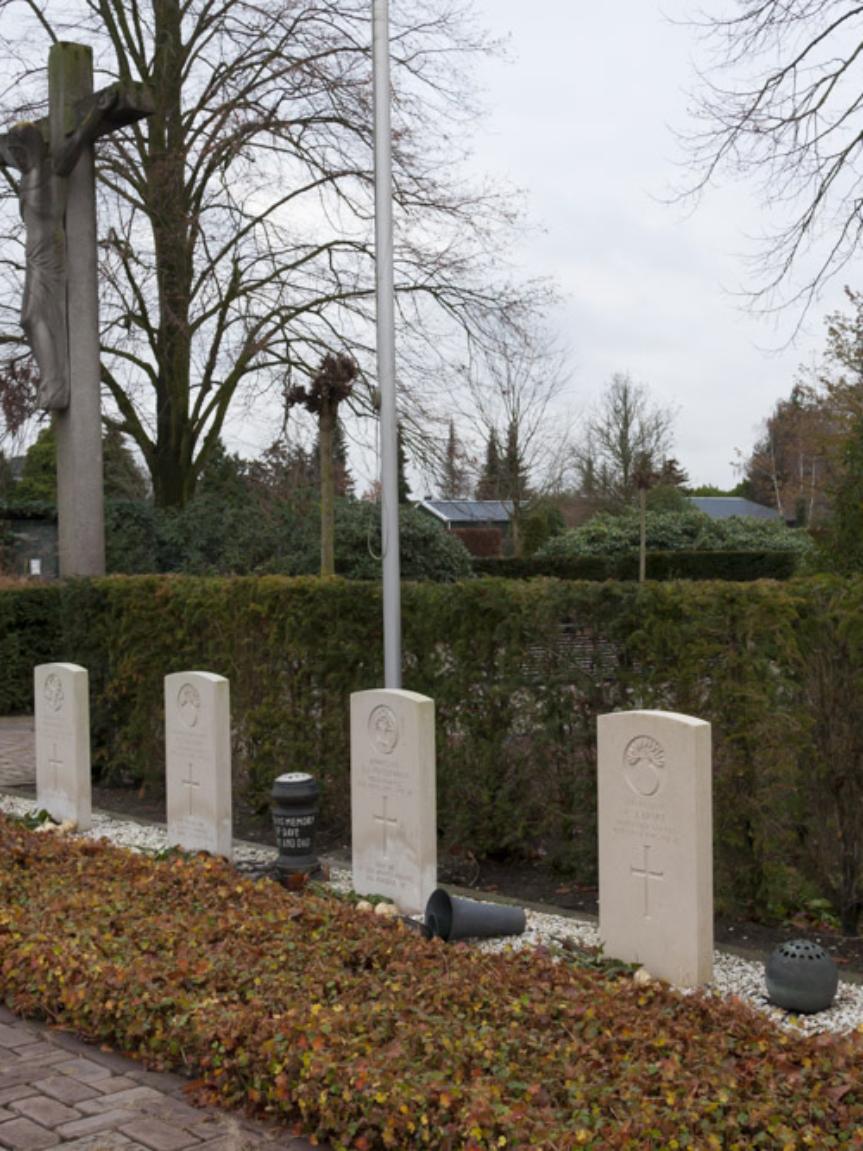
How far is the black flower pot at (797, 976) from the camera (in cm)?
460.9
